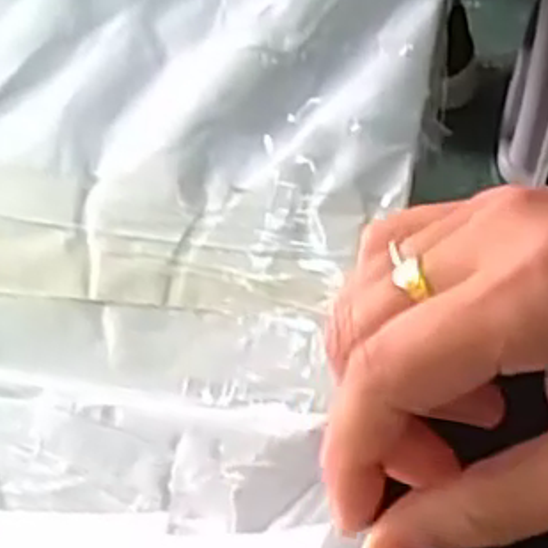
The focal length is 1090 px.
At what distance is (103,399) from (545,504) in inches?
6.09

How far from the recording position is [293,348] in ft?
1.158

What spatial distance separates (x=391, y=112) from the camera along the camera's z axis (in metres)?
0.389

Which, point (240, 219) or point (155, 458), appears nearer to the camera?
point (155, 458)

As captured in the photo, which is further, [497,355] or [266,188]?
[266,188]

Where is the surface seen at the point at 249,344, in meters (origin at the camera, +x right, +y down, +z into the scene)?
(-0.008, 0.023, 0.357)

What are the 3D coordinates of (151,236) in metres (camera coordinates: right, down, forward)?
(-0.041, -0.013, 0.380)

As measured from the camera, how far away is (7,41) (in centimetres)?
42.7

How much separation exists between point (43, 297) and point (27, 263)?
15 millimetres

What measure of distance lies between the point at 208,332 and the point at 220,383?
0.064 ft

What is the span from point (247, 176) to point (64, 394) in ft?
0.321

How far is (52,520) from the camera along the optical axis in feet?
1.091

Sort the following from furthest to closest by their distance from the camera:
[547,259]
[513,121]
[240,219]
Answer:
[513,121] → [240,219] → [547,259]

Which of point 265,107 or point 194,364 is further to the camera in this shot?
point 265,107

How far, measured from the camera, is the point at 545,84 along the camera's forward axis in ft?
3.617

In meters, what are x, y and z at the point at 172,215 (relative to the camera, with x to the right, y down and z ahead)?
(-0.034, -0.020, 0.383)

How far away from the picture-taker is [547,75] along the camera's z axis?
1095 mm

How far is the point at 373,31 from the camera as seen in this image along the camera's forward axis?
409 mm

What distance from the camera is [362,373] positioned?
0.248m

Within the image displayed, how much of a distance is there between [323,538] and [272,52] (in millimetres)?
196

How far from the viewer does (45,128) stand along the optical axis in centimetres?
40.5

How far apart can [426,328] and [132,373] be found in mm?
140

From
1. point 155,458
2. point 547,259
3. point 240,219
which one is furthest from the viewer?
point 240,219
